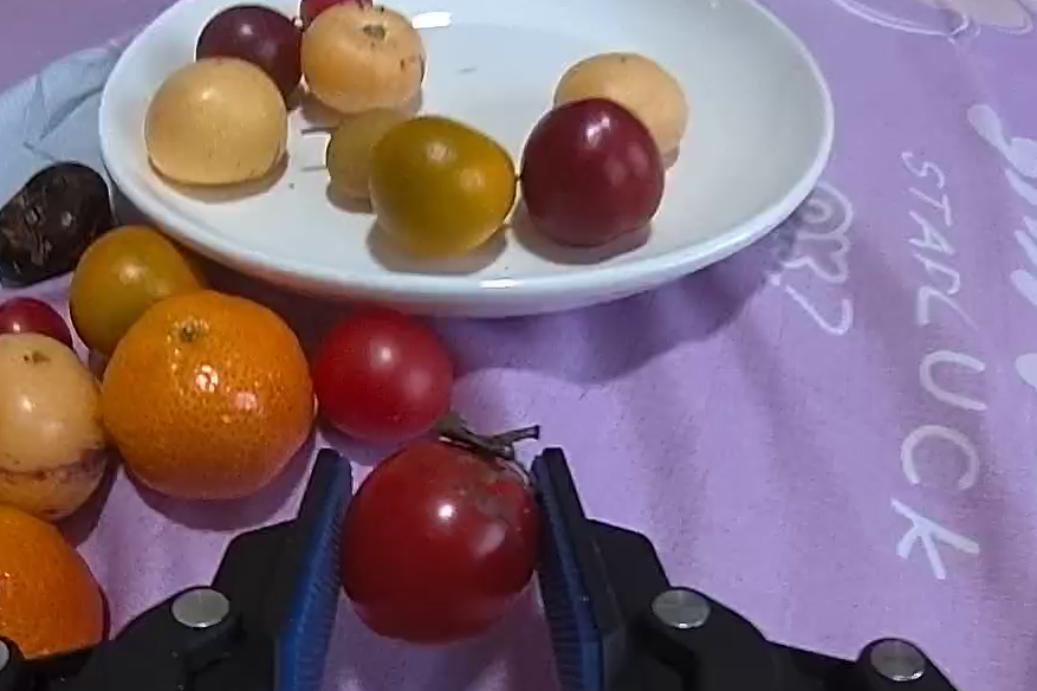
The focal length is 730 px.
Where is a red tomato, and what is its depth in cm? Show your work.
Location: (384, 373)
Edges: (370, 445), (393, 311)
Span in pixels = sqrt((393 - 370)^2 + (445 - 311)^2) = 136 px
Physical span: about 3.1 cm
Distance from the camera = focal length * physical span / span in pixels = 730 * 3.1 / 136 = 16.6 cm
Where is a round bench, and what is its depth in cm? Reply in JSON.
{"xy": [982, 178], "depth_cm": 24.1}
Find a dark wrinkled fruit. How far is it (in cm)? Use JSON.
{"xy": [50, 223], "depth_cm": 21.1}
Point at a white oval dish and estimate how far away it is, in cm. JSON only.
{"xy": [781, 130], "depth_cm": 22.1}
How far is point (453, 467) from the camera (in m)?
0.108
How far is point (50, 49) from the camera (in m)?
0.354
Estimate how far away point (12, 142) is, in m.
0.267
